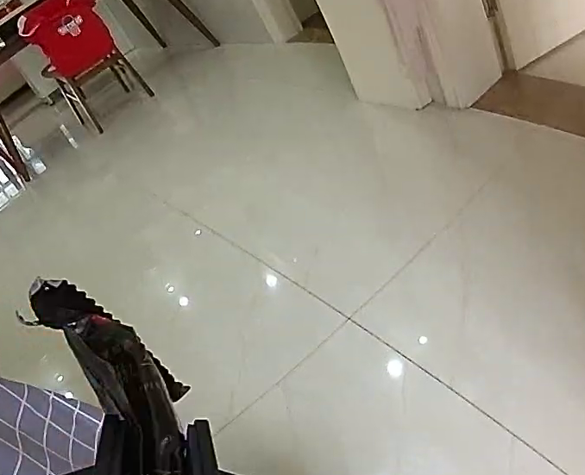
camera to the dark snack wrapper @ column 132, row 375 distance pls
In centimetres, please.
Estimated at 11 cm.
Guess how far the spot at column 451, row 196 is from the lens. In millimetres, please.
Around 1272 mm.
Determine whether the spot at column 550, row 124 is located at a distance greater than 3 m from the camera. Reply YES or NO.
NO.
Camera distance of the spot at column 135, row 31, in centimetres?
354 cm from the camera.
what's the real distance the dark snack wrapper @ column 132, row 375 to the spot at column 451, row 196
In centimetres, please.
I'd say 125 cm.
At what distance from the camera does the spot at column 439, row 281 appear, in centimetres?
I'd estimate 109 cm.
